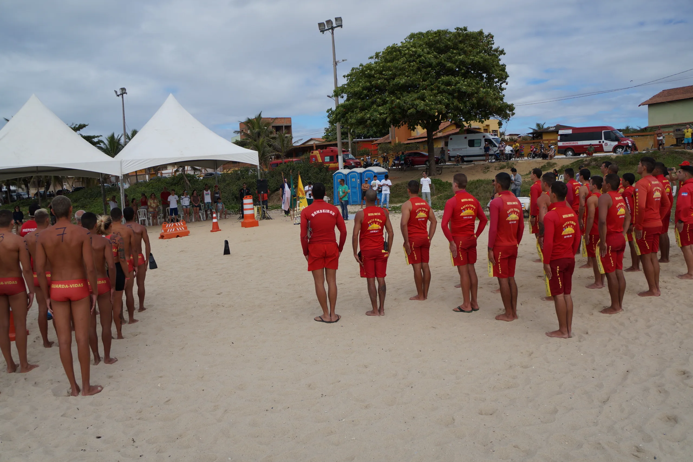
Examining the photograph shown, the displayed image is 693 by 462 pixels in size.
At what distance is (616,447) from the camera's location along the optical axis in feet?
10.3

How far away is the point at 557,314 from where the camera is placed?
5012 millimetres

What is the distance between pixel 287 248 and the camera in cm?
1183

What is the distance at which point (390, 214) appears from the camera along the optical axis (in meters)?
17.7

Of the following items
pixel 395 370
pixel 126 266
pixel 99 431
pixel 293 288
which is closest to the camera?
pixel 99 431

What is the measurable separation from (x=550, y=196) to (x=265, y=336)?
3861 millimetres

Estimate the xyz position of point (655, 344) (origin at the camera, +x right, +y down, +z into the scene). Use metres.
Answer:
(3.36, 1.24, 4.80)

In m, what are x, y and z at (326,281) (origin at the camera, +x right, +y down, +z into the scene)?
(-0.27, 0.70, 6.09)

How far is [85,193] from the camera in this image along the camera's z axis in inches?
1383

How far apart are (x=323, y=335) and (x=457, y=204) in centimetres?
246

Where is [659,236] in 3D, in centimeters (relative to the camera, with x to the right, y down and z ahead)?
(521, 10, 735)

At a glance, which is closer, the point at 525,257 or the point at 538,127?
the point at 525,257

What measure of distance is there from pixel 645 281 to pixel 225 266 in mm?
8066

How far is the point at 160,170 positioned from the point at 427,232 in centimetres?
2768

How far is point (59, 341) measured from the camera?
13.2 feet

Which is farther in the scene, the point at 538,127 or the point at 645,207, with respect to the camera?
the point at 538,127

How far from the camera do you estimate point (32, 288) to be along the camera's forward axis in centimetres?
455

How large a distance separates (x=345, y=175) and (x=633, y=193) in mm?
16024

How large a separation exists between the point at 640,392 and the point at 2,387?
6126 millimetres

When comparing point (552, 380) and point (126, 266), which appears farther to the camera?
point (126, 266)

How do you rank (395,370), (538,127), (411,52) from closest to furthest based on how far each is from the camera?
(395,370), (411,52), (538,127)

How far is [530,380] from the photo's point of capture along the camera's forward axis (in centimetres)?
416

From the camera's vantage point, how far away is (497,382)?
13.6ft
